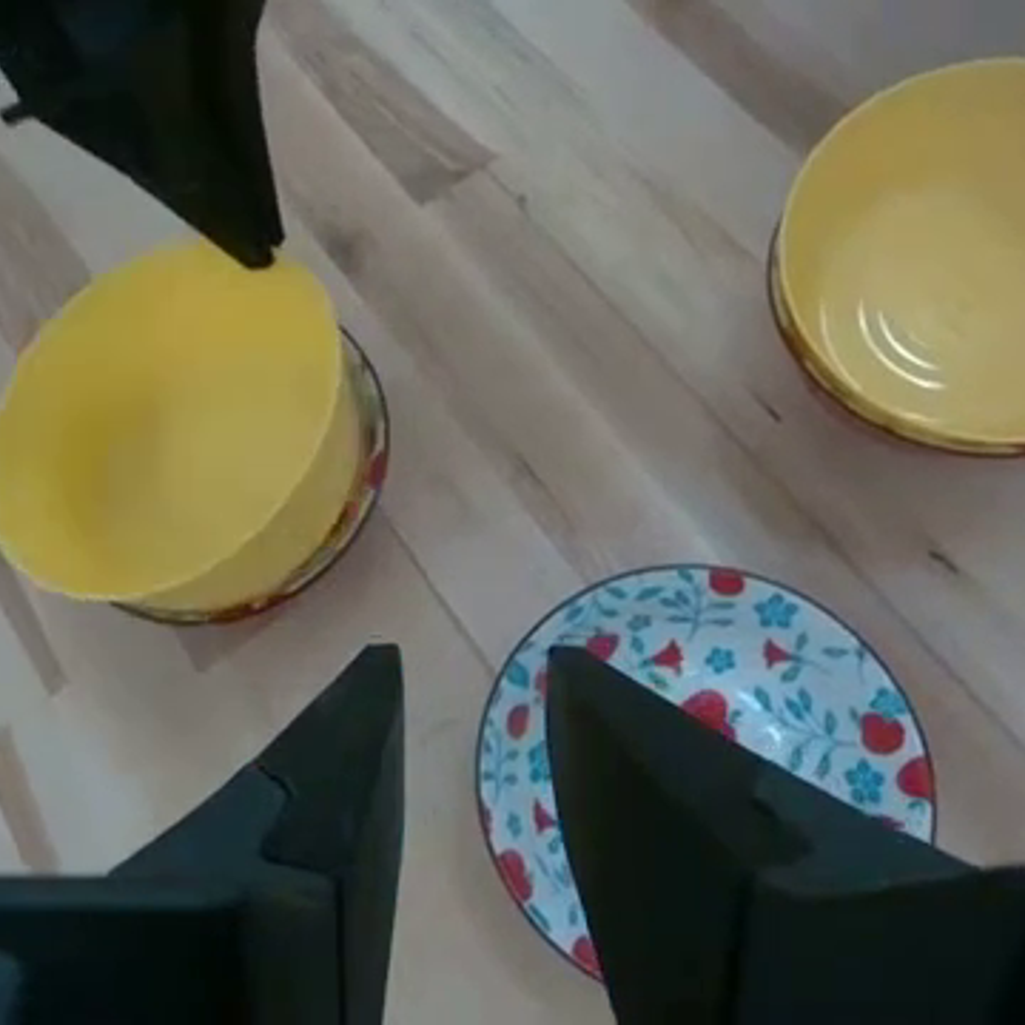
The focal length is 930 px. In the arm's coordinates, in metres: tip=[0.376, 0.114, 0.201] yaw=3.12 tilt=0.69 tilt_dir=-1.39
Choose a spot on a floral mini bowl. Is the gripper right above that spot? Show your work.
Floral mini bowl: pixel (727, 642)
Going straight down, the gripper lands at: (516, 760)
Offset right in the picture: about 0.066 m
Offset up in the picture: about 0.036 m
Picture right, in the arm's axes = (cos(yaw), sin(yaw)) = (cos(3.12), sin(3.12)) = (-1.000, 0.022)
Picture up, in the arm's axes = (-sin(yaw), cos(yaw)) = (-0.022, -1.000)
Move = offset right * picture right + offset up * picture up = 0.066 * (-1.000, 0.022) + 0.036 * (-0.022, -1.000) = (-0.067, -0.035) m
New position = tip + move = (0.376, 0.114) + (-0.067, -0.035) = (0.309, 0.079) m
Length of the move = sqrt((-0.067)^2 + (-0.035)^2) = 0.076 m
Lined up (within 0.02 m)? 0.076 >= 0.02, so no
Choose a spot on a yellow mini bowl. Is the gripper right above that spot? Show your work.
Yellow mini bowl: pixel (1012, 269)
Going straight down, the gripper lands at: (516, 760)
Offset right in the picture: about 0.170 m
Offset up in the picture: about 0.157 m
Picture right, in the arm's axes = (cos(yaw), sin(yaw)) = (cos(3.12), sin(3.12)) = (-1.000, 0.022)
Picture up, in the arm's axes = (-sin(yaw), cos(yaw)) = (-0.022, -1.000)
Move = offset right * picture right + offset up * picture up = 0.170 * (-1.000, 0.022) + 0.157 * (-0.022, -1.000) = (-0.173, -0.153) m
New position = tip + move = (0.376, 0.114) + (-0.173, -0.153) = (0.203, -0.039) m
Length of the move = sqrt((-0.173)^2 + (-0.153)^2) = 0.231 m
Lined up (within 0.02 m)? 0.231 >= 0.02, so no
